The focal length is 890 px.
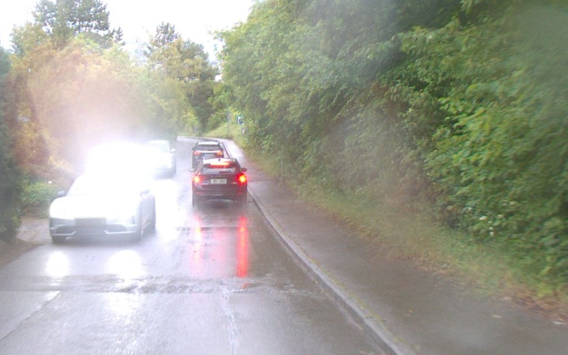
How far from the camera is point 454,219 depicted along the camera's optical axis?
15.0 metres

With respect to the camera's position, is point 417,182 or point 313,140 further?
point 313,140

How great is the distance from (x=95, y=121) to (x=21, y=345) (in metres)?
30.4

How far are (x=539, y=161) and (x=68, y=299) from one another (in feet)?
19.0

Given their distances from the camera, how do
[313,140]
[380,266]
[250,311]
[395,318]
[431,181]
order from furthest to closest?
[313,140] > [431,181] > [380,266] > [250,311] > [395,318]

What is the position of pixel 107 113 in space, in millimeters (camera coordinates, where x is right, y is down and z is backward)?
(-7376, -2529, -36812)

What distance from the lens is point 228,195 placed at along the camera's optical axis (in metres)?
27.3

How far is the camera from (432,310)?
9.15 meters

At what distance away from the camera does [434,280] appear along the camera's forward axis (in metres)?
11.4

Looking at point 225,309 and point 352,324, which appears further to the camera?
point 225,309

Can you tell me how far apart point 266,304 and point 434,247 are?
3.73 meters

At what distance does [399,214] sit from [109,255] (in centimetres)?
550

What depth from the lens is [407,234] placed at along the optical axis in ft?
45.5

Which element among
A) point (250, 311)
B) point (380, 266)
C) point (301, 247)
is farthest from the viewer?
point (301, 247)

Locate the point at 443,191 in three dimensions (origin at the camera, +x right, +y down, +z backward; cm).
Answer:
(262, 21, -1494)

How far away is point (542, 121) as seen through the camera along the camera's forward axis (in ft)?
28.8

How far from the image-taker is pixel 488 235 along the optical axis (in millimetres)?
11505

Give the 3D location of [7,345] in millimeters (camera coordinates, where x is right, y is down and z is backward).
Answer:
(-2522, 1468, -8003)

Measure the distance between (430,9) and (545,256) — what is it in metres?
9.47

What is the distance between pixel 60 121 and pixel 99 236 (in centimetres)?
2142

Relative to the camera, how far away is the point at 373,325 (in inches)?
354

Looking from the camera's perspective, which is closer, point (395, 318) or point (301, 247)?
point (395, 318)

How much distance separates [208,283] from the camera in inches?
499
